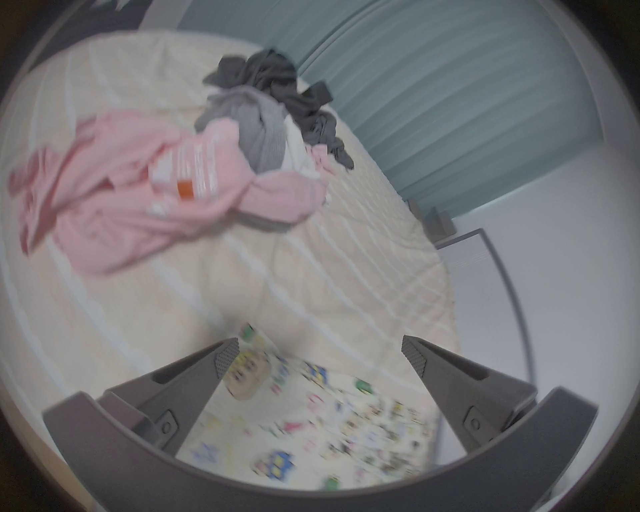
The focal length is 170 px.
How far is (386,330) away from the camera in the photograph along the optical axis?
36.3 centimetres

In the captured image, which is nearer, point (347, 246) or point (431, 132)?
point (347, 246)

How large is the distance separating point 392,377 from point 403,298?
23.0cm

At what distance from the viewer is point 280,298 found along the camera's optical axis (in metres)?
0.212

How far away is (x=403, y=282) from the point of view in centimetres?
52.2

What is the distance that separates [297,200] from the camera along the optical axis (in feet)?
0.713

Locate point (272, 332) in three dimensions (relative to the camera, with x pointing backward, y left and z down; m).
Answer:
(-0.188, 0.054, 0.089)

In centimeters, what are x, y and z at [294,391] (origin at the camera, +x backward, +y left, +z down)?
(-13.9, 2.3, 13.0)

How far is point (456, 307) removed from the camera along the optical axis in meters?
0.826

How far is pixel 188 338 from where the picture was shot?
0.127m

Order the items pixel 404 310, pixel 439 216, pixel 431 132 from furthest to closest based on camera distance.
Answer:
pixel 439 216 → pixel 431 132 → pixel 404 310

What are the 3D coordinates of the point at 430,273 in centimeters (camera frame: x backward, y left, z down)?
(-65.9, -47.8, 7.5)

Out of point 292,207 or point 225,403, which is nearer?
point 225,403

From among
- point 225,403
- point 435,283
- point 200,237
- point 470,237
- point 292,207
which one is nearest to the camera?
point 225,403

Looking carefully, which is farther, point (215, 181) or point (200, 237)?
point (200, 237)

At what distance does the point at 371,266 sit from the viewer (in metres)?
0.412

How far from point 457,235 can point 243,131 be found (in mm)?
1562

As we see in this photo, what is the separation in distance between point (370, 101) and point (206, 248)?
54.66 inches

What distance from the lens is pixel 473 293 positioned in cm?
79.6

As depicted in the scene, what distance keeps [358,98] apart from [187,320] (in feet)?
4.794

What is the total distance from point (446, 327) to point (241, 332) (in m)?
0.664

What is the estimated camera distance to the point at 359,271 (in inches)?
14.36

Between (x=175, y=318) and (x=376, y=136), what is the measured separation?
1452 mm
